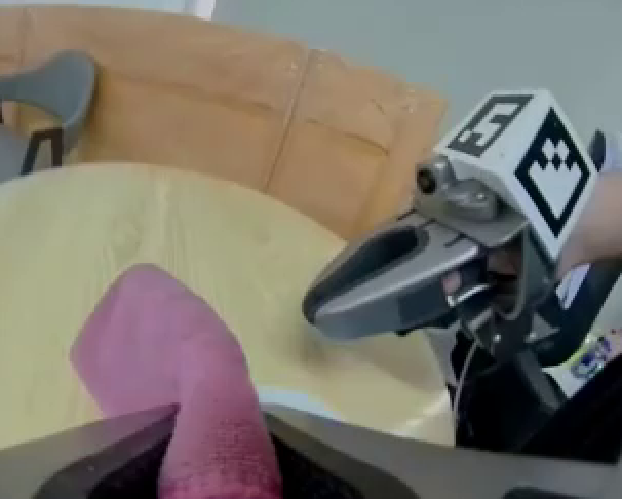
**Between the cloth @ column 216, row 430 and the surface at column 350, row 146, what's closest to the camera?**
the cloth @ column 216, row 430

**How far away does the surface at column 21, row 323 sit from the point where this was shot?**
0.175 meters

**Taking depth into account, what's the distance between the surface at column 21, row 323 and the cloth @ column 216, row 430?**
0.233 meters

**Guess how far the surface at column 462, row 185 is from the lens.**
0.201 meters

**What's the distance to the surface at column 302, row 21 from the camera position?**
0.969 meters

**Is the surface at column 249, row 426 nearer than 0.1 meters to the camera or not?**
yes

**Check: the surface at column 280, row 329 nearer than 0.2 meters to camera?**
no

